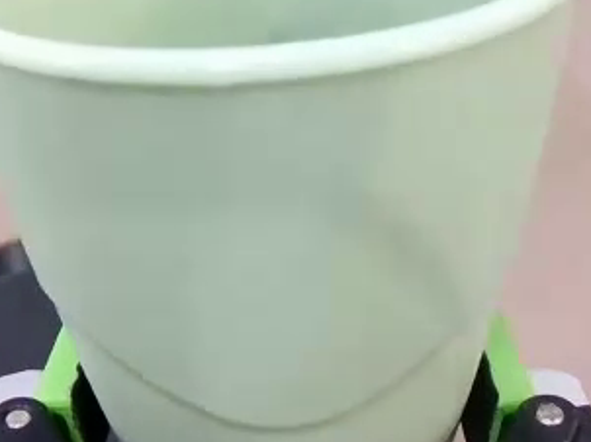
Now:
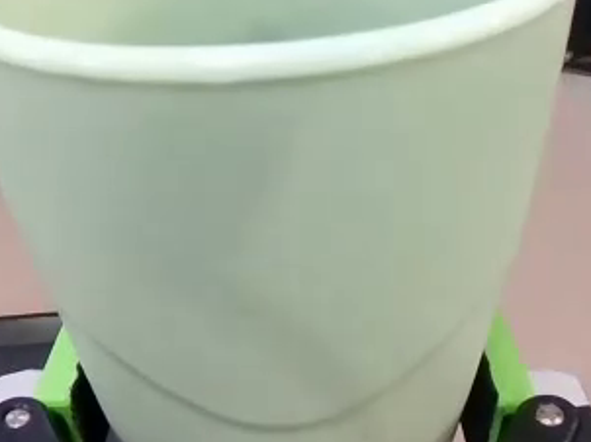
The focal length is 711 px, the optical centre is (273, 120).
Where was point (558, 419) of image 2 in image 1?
on the gripper
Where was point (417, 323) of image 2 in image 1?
on the gripper
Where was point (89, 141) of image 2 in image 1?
on the gripper
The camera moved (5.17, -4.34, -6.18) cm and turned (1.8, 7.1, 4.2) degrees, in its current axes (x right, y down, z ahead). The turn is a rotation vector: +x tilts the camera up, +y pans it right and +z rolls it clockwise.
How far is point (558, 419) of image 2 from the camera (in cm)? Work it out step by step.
Match in image 1: it moves with the camera, so can't triangulate
Estimated depth ≈ 9.6 cm
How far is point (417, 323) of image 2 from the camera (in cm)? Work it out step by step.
Match in image 1: it moves with the camera, so can't triangulate
Estimated depth ≈ 8.0 cm
